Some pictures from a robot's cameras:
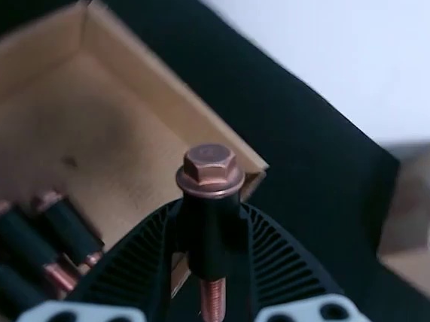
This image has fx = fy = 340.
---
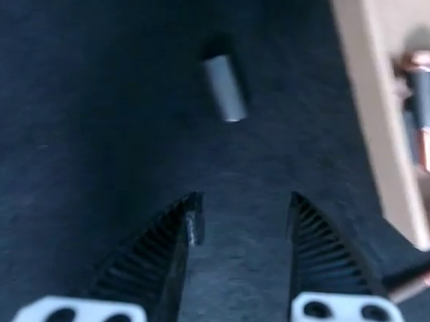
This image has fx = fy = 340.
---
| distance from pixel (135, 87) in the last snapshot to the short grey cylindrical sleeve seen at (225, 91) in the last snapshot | 2.1 inches. |
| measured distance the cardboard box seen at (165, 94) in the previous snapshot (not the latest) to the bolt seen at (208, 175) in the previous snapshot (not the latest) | 5.6 inches. |
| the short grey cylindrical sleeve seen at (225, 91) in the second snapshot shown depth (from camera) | 7.4 inches. |
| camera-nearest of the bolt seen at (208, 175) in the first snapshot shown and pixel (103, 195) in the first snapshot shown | The bolt seen at (208, 175) in the first snapshot shown. |
